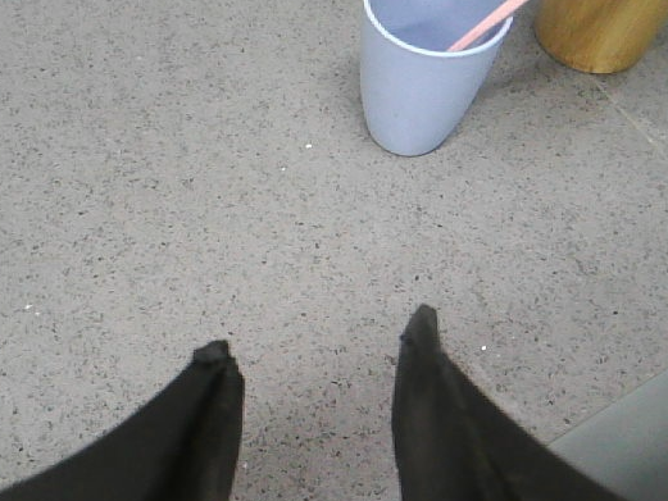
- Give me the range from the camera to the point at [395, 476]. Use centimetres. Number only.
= 32.0
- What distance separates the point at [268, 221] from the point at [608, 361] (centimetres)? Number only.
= 21.1
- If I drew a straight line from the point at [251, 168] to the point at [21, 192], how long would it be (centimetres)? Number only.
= 14.0
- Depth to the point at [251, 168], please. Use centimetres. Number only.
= 39.9
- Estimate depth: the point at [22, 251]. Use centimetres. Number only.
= 36.6
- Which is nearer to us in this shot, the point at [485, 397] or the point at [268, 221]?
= point at [485, 397]
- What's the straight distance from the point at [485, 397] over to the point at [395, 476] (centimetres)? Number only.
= 24.3
